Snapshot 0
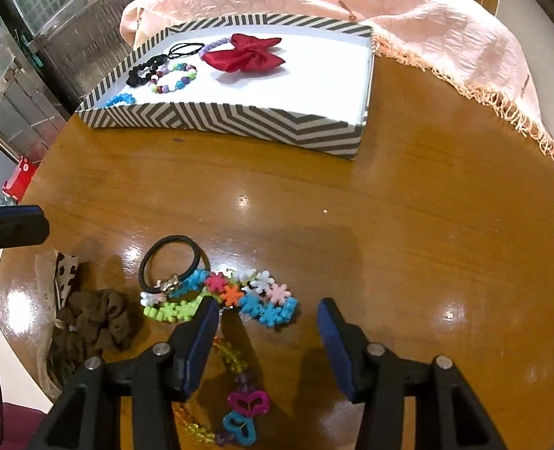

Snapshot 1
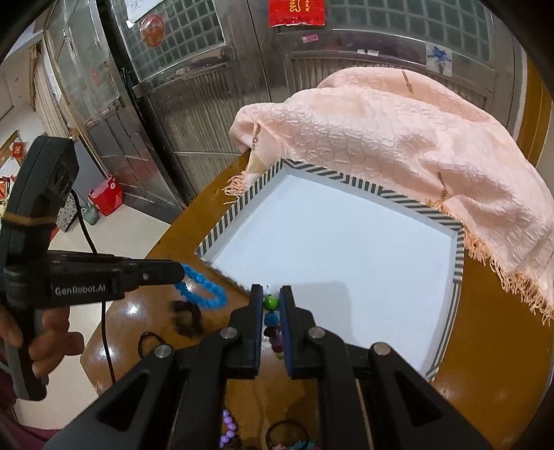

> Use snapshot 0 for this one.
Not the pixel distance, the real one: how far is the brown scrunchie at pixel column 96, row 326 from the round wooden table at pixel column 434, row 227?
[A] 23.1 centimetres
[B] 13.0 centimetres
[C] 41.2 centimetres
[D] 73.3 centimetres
[A]
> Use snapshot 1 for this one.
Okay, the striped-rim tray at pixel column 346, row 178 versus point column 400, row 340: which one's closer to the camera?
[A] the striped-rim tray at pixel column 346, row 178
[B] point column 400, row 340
[B]
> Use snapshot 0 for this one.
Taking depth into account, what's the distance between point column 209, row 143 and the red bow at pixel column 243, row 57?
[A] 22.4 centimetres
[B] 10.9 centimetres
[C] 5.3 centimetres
[B]
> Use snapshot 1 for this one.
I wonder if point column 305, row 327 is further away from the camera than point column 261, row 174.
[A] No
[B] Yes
[A]
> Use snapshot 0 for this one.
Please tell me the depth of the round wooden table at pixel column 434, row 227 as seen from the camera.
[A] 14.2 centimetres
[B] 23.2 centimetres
[A]
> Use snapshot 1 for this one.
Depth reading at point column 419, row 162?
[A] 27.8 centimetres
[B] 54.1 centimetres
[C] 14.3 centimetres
[A]
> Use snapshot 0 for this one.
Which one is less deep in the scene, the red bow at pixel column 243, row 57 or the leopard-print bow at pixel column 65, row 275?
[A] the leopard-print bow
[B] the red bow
[A]
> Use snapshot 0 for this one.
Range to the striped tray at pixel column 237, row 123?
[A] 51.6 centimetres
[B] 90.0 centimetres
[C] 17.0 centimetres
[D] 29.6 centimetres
[C]
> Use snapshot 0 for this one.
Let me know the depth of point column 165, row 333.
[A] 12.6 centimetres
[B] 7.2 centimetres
[A]
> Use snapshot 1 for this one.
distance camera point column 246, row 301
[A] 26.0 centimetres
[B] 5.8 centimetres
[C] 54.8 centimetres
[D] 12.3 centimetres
[A]
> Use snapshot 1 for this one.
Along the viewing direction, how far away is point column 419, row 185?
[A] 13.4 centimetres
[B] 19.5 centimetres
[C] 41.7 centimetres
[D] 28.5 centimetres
[D]
